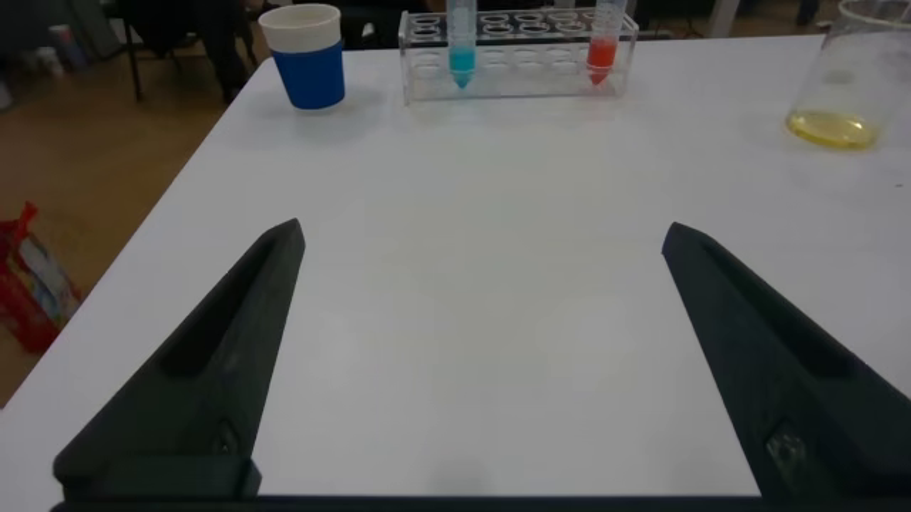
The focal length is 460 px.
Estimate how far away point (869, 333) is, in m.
0.265
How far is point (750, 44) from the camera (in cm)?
60.0
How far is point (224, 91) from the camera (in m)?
2.057
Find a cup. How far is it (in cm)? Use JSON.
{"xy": [302, 27], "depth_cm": 41.5}
